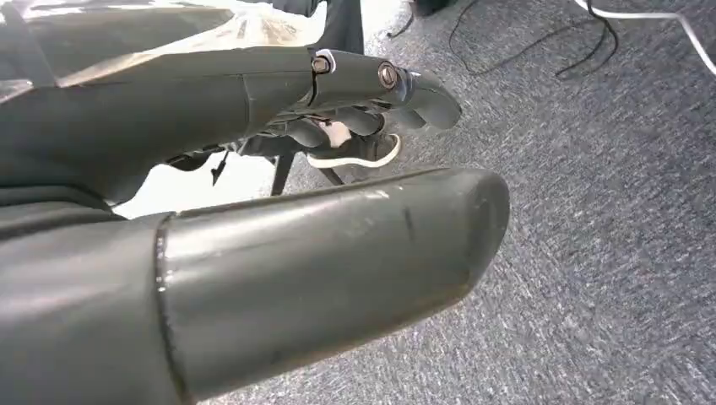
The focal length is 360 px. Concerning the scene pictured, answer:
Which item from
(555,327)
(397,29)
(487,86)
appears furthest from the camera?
(397,29)

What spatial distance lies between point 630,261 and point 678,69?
329mm

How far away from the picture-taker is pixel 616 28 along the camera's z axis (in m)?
0.67

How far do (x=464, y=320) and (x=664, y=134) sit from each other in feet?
1.34

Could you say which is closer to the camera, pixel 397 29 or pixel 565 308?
pixel 565 308

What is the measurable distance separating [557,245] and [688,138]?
23.0 cm

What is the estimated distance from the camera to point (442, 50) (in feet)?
3.25

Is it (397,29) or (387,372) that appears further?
(397,29)

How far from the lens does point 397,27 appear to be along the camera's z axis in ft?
3.99

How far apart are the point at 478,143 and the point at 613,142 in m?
0.24

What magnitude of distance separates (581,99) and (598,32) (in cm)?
15.9

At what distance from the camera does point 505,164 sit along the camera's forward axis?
2.230 feet

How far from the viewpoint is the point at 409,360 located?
23.95 inches

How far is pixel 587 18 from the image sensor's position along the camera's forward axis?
2.374 ft

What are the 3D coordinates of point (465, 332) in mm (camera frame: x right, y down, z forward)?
(161, 203, 573)

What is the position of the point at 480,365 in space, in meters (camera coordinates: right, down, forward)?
(0.172, 0.240, 0.534)

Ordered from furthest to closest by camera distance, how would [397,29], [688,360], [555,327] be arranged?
[397,29] → [555,327] → [688,360]

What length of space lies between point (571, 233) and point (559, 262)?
0.164 ft

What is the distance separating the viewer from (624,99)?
1.940 ft

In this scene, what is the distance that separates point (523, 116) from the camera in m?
0.71

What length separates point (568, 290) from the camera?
50.9cm

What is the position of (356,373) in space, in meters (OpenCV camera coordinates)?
(-0.014, 0.309, 0.658)

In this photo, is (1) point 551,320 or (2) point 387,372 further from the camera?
(2) point 387,372
